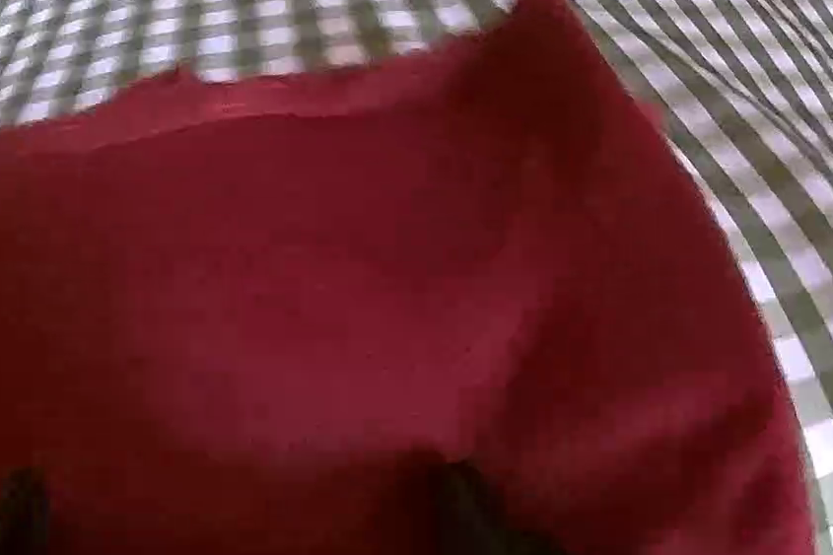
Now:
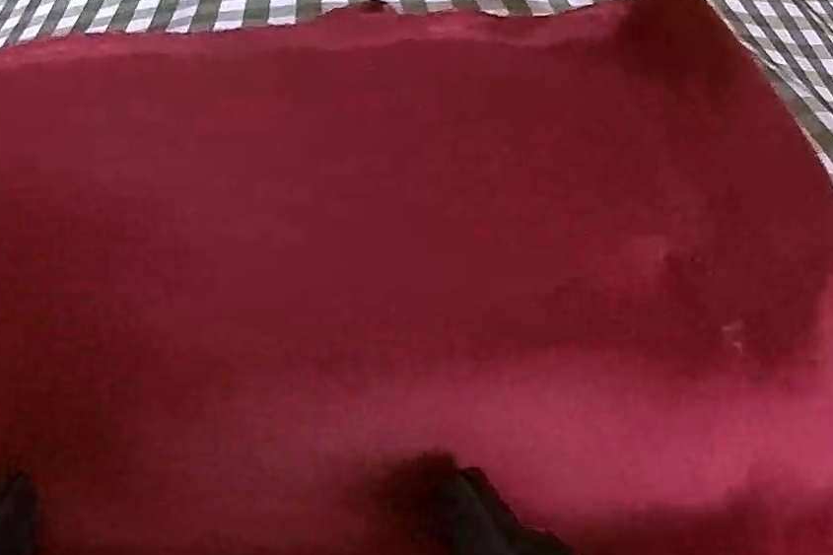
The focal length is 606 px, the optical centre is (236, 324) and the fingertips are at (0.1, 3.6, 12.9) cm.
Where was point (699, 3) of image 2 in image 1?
[569, 32]
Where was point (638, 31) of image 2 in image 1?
[488, 76]
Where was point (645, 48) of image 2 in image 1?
[495, 103]
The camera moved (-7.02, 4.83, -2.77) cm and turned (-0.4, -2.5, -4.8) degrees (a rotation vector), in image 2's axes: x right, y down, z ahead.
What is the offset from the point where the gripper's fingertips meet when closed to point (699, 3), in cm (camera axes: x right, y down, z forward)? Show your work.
Same point in image 1: (569, 32)
Lens distortion: too large to triangulate
Depth by eye ≈ 14.9 cm
Right of the camera ≈ 17.0 cm
Down from the camera ≈ -11.8 cm
Offset = (right, down, depth) - fingertips = (17.0, -11.8, 14.9) - (0.1, 3.6, 12.9) = (16.9, -15.4, 2.0) cm
If I closed now, would that point be between the fingertips? no
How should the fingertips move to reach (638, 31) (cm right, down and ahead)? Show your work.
Same point in image 1: (488, 76)
Lens distortion: too large to triangulate
Depth by eye ≈ 17.4 cm
Right of the camera ≈ 15.4 cm
Down from the camera ≈ -11.3 cm
Offset = (right, down, depth) - fingertips = (15.4, -11.3, 17.4) - (0.1, 3.6, 12.9) = (15.3, -14.9, 4.5) cm
If I closed now, would that point be between the fingertips? no
